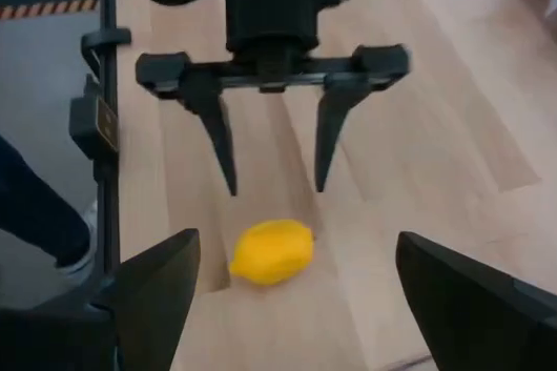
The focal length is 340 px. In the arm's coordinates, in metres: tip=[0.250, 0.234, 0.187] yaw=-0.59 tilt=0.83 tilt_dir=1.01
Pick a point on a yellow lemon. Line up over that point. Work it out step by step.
Yellow lemon: pixel (273, 248)
Where the gripper would land: (291, 314)
Error right in the image ≈ -0.014 m
Error up in the image ≈ 0.044 m
Image right, in the arm's axes = (cos(yaw), sin(yaw)) = (cos(-0.59), sin(-0.59)) = (0.831, -0.556)
Image up, in the arm's axes = (-sin(yaw), cos(yaw)) = (0.556, 0.831)
Move = error right × image right + error up × image up = -0.014 × (0.831, -0.556) + 0.044 × (0.556, 0.831) = (0.013, 0.044) m
Target = tip + move = (0.250, 0.234) + (0.013, 0.044) = (0.263, 0.278) m
Distance to move = √(0.013² + 0.044²) = 0.046 m
Lined up to begin with (within 0.02 m)? 0.046 ≥ 0.02, so no
